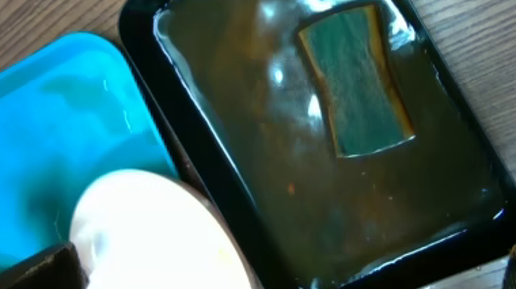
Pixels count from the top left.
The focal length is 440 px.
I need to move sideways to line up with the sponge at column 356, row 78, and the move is 1.8 inches right.
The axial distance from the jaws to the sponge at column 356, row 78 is 8.8 inches.
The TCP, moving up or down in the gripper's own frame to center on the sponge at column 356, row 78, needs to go 1.7 inches down.
